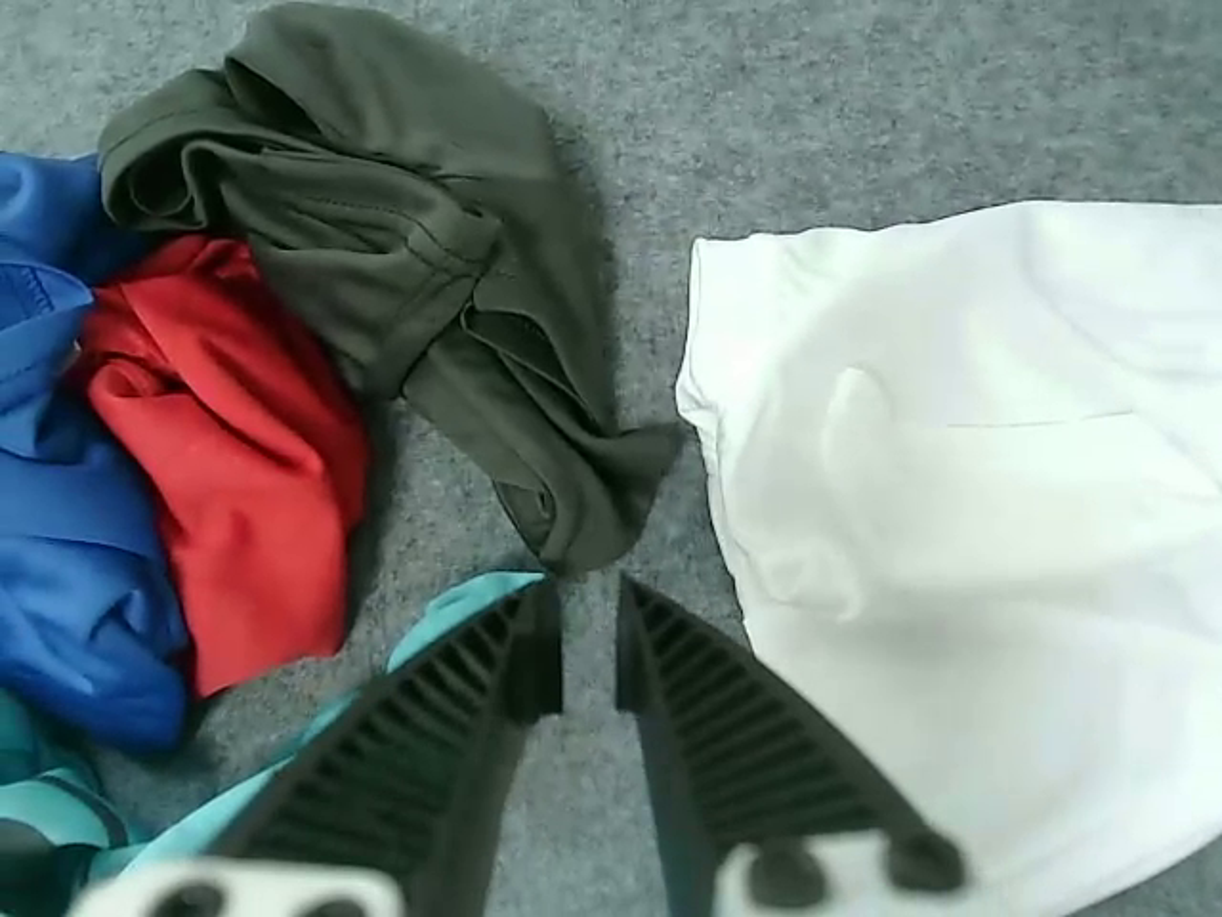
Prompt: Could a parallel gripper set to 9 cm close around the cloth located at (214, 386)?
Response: yep

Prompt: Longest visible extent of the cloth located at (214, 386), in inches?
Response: I'd put the cloth located at (214, 386) at 5.7 in.

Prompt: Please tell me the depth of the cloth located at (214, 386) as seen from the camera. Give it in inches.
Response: Around 9.7 in.

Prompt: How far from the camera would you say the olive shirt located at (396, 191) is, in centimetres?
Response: It's 24.0 cm away.

